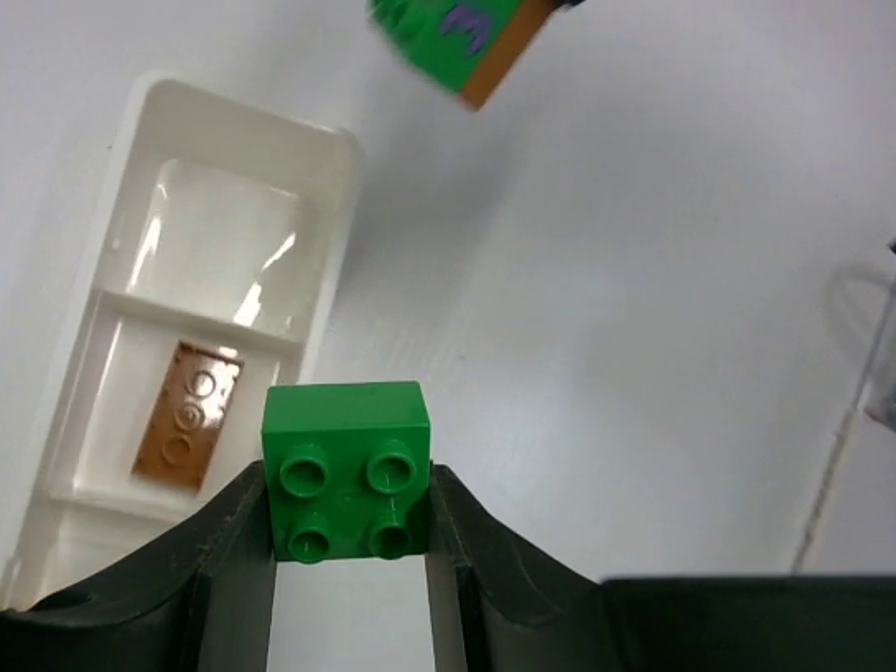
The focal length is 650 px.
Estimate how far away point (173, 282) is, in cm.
30.6
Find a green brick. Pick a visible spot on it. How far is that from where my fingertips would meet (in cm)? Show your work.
Where the fingertips would meet: pixel (352, 476), depth ≈ 14.9 cm
Green brick: pixel (345, 462), depth ≈ 12.0 cm
Forward = object depth - fingertip depth = 12.0 - 14.9 = -2.9 cm
Right of the fingertips ≈ 0.0 cm
Down from the fingertips ≈ -0.6 cm
Distance = √(forward² + right² + down²) = √((-2.9)² + 0.0² + (-0.6)²) = 3.0 cm
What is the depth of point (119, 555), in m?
0.29
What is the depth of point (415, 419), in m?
0.12
